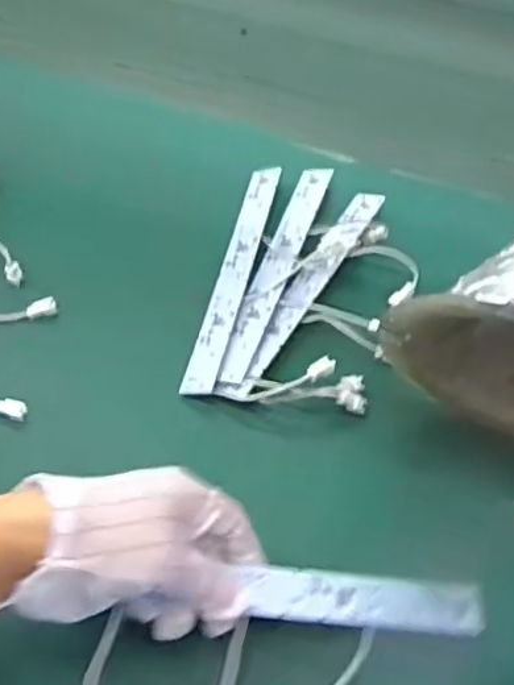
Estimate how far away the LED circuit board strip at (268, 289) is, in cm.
52.1
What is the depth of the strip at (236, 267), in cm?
51.7
